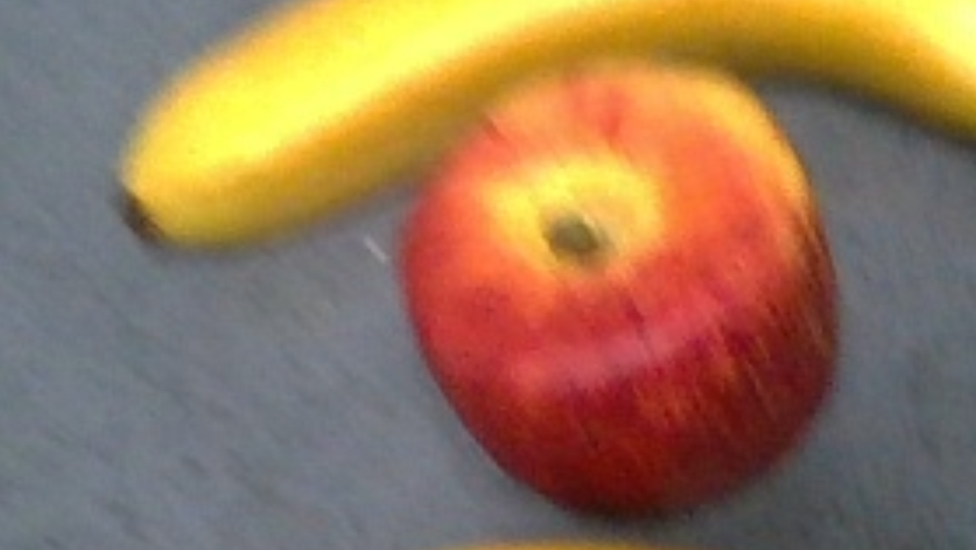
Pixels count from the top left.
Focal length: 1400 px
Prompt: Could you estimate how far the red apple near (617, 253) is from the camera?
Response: 20.3cm.

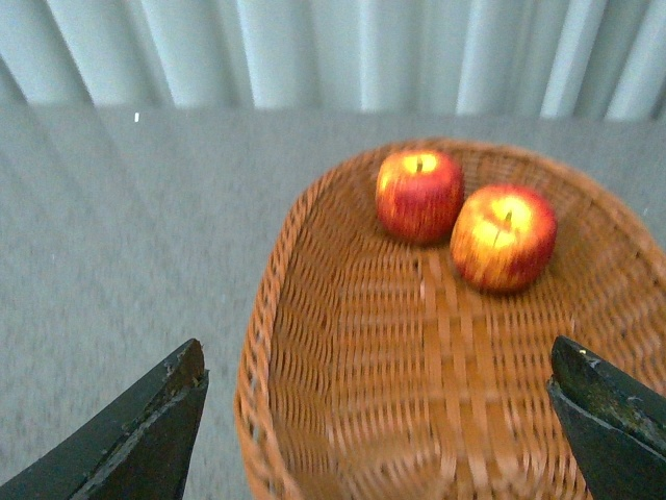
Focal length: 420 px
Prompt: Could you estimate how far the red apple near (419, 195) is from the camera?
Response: 29.4cm.

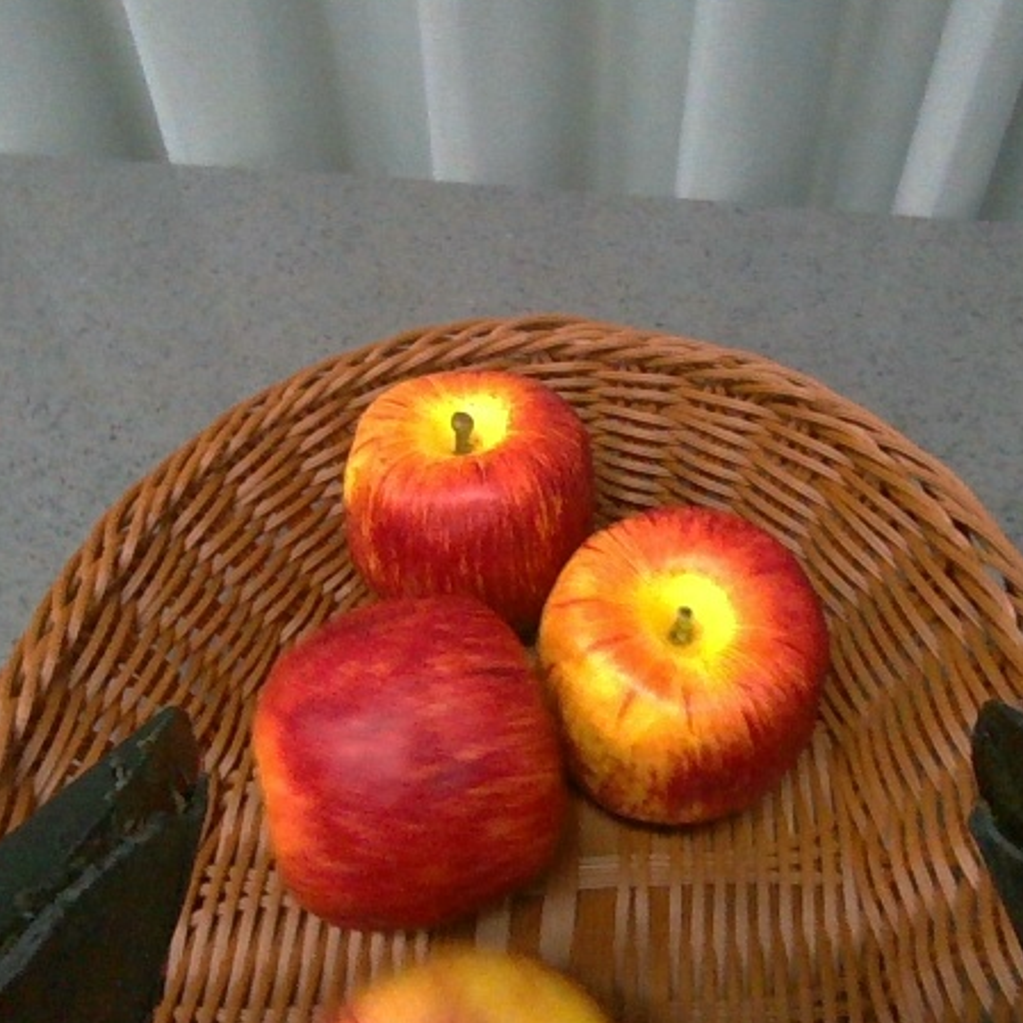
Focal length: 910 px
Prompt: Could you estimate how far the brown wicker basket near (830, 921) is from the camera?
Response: 21.2cm.

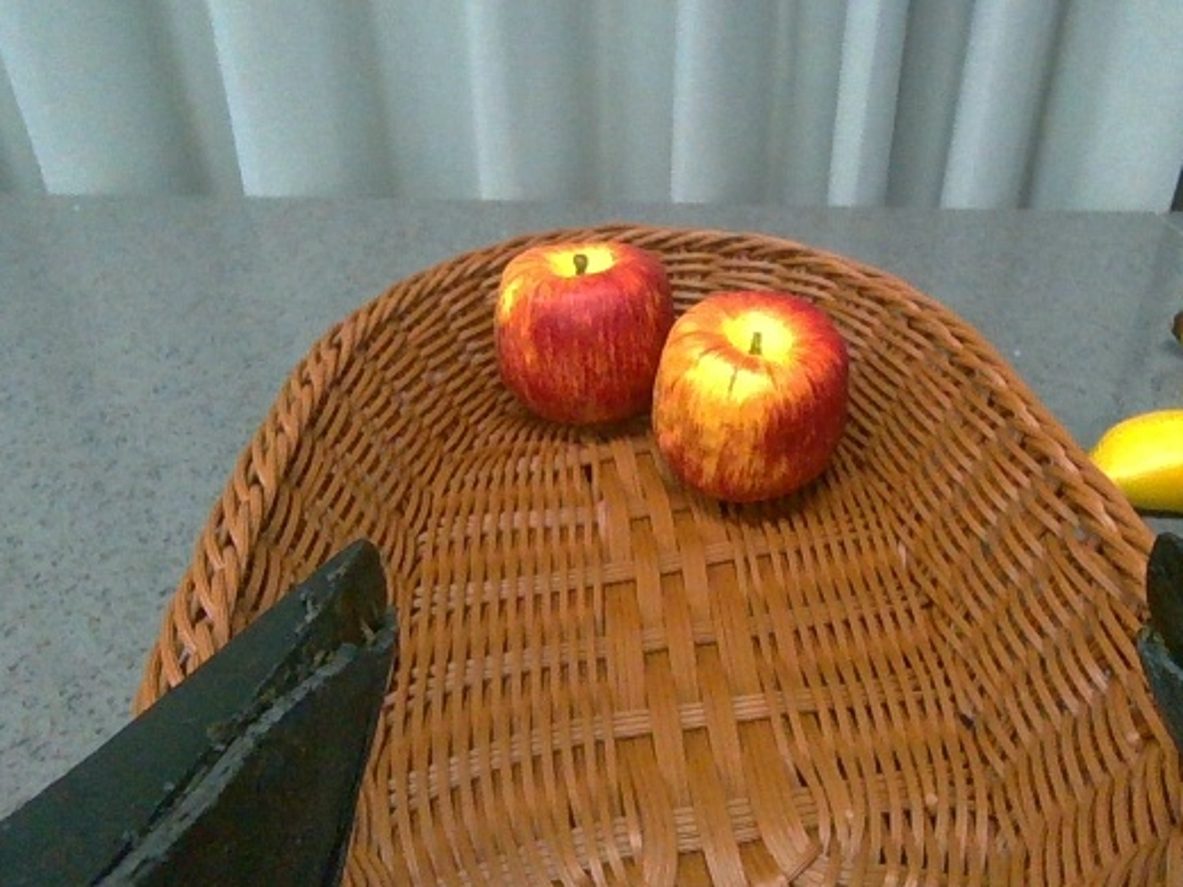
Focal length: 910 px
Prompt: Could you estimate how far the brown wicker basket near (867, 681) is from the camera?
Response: 26.0cm.

